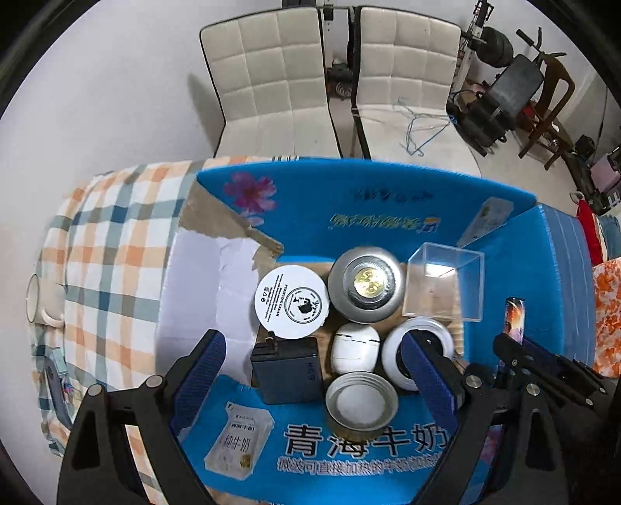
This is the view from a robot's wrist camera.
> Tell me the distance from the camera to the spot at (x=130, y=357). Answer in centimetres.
Approx. 23.2 centimetres.
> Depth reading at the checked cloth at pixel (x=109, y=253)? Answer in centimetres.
Approx. 27.2 centimetres.
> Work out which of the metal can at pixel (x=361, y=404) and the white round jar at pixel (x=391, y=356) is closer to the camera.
The metal can.
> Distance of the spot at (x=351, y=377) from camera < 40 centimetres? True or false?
True.
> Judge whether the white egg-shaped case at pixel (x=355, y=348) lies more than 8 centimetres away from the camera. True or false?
True.
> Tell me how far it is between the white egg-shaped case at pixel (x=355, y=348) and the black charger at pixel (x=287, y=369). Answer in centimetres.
Approx. 6.7 centimetres.
